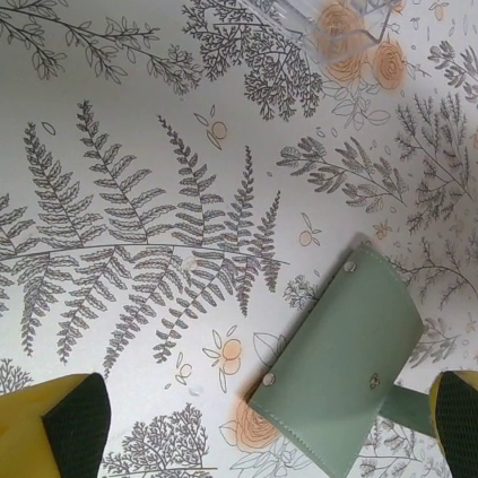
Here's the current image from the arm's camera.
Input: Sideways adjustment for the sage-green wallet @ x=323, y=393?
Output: right by 2.8 cm
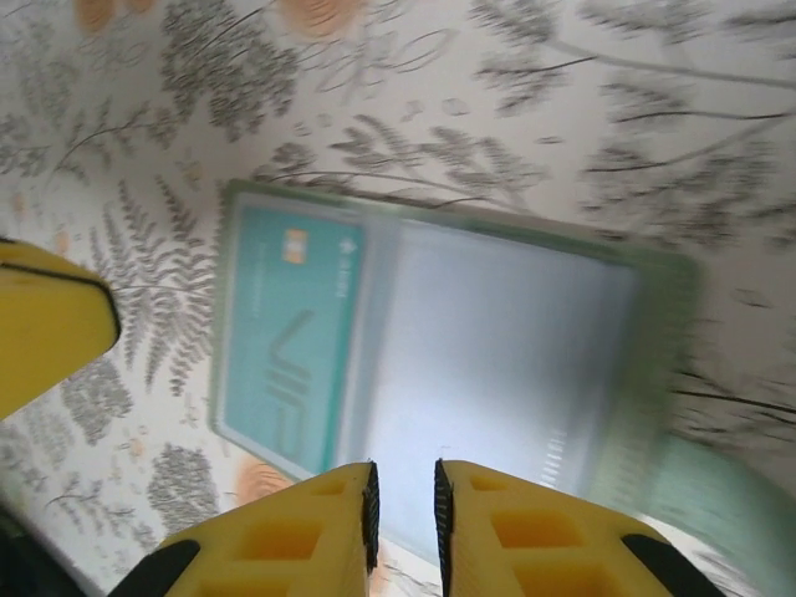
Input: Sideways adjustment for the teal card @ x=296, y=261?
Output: left by 3.6 cm
